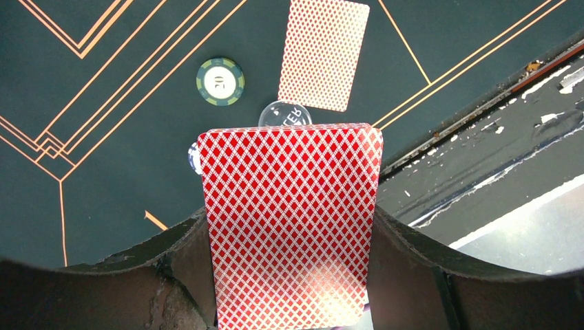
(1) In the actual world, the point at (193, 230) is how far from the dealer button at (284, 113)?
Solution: 18.9 cm
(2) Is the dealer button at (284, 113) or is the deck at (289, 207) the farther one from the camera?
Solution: the dealer button
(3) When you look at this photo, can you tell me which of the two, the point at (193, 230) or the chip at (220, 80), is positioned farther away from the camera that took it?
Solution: the chip at (220, 80)
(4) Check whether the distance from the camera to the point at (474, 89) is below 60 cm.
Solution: yep
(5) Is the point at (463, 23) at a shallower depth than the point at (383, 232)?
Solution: nope
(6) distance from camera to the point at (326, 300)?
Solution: 12.3 cm
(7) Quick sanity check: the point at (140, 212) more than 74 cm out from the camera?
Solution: nope
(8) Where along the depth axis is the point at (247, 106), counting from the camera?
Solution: 27.0 cm
